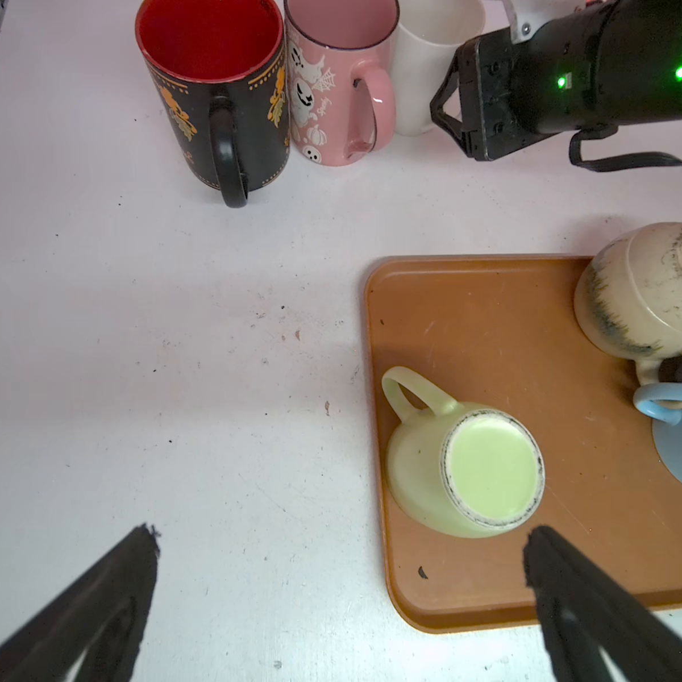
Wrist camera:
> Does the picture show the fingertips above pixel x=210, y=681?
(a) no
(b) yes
b
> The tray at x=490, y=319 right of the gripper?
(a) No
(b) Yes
b
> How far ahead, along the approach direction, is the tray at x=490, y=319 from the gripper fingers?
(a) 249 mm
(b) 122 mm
a
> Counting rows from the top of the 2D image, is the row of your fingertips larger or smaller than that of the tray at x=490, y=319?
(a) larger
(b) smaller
a
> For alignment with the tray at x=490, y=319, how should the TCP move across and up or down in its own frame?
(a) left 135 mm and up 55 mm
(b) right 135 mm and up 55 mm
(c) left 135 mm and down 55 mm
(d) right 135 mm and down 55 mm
d
